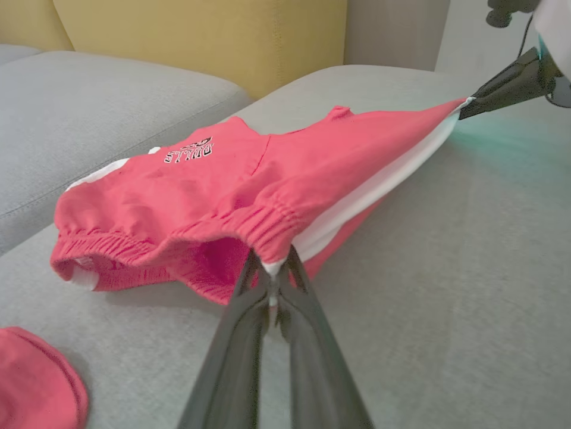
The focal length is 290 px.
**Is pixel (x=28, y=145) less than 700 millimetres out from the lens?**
Yes.

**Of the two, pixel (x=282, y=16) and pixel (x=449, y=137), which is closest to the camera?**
Pixel (x=449, y=137).

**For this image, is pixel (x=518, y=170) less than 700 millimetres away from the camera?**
Yes.

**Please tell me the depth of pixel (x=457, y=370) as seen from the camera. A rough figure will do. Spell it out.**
One hundred fifty-seven millimetres.

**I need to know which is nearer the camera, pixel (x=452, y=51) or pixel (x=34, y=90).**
Pixel (x=34, y=90).

